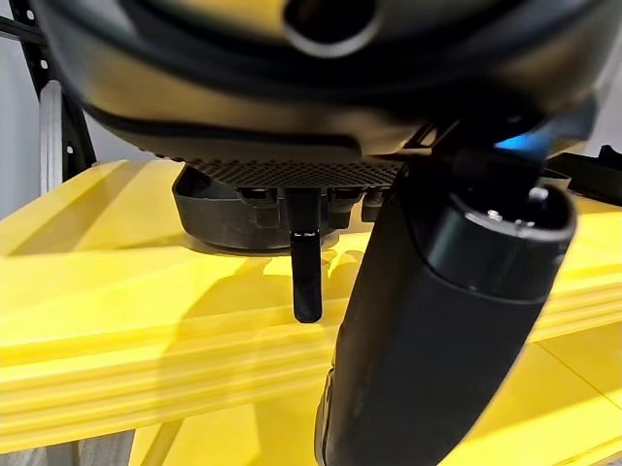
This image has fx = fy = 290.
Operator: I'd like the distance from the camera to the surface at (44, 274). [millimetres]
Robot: 176
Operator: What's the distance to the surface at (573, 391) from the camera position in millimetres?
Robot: 545
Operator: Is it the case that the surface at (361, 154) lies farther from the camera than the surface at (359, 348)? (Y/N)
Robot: N
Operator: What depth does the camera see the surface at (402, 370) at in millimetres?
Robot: 78
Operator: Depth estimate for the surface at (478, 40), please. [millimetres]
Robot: 43
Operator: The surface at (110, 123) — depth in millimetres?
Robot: 54
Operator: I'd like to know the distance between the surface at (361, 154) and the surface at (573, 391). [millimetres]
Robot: 721
